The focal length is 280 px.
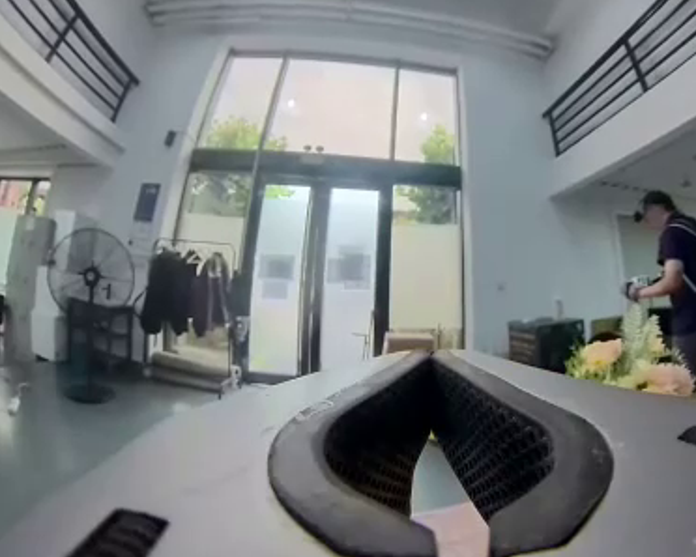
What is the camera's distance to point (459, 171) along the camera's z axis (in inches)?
125.41

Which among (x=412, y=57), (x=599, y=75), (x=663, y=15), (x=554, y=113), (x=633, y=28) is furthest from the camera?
(x=412, y=57)

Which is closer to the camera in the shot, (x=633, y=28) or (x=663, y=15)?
(x=663, y=15)

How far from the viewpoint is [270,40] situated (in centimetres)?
321.8

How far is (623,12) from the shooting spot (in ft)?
3.872

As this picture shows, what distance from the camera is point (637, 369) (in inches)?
10.20

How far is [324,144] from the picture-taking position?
333.5cm

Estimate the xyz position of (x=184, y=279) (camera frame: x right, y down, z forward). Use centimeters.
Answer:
(-161.3, 5.7, 281.0)

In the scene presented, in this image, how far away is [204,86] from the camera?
3.171 meters

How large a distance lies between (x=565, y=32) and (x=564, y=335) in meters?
4.012

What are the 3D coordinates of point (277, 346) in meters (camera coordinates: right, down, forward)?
(-0.774, 0.752, 3.261)

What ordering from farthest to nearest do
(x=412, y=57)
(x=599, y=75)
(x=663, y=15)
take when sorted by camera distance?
(x=412, y=57)
(x=599, y=75)
(x=663, y=15)

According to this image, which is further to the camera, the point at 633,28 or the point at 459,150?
the point at 459,150

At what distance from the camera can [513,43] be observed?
270.2 centimetres

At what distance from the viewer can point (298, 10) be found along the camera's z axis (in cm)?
280.2

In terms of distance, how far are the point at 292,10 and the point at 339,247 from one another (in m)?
3.222

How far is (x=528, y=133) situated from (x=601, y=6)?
1.958 m

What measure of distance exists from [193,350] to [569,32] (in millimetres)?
6201

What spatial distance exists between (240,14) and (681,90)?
16.742 feet

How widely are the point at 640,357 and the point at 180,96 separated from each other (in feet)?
15.014

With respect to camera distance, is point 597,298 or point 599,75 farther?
point 597,298

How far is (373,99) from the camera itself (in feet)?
10.999

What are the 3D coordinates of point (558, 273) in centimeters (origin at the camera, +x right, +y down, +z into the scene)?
(252.0, 4.9, 287.9)
